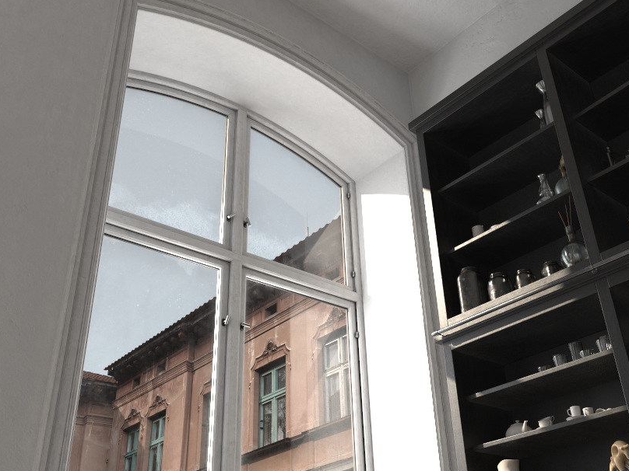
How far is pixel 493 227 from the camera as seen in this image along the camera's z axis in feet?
11.1

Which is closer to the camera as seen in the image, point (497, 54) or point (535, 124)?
point (535, 124)

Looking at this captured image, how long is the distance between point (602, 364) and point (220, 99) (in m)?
2.56

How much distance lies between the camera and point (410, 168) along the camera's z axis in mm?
4216

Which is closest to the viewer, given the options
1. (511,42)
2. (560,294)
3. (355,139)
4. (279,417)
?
(560,294)

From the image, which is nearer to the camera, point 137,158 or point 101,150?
point 101,150

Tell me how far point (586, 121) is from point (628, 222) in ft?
1.63

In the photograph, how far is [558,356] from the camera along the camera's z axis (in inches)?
111

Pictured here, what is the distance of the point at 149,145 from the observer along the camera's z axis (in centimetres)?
367

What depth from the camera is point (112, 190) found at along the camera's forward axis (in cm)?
341

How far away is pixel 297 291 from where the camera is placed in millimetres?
3898

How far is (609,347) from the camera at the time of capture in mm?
2657

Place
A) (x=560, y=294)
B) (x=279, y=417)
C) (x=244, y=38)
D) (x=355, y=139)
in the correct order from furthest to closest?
1. (x=355, y=139)
2. (x=244, y=38)
3. (x=279, y=417)
4. (x=560, y=294)

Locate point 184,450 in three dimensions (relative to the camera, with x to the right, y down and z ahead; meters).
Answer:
(-0.57, 0.95, 3.09)

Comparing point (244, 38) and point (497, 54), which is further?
point (497, 54)

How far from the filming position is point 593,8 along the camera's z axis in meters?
3.05

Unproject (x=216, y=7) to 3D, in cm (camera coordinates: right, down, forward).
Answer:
(-51, -119, 361)

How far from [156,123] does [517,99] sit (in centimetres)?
192

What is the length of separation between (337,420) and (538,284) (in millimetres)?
1421

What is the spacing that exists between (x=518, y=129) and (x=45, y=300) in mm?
2535

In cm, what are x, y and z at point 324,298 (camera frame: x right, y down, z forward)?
(6, 36, 400)

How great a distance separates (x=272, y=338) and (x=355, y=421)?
26.0 inches

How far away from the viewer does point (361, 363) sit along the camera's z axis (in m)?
3.94
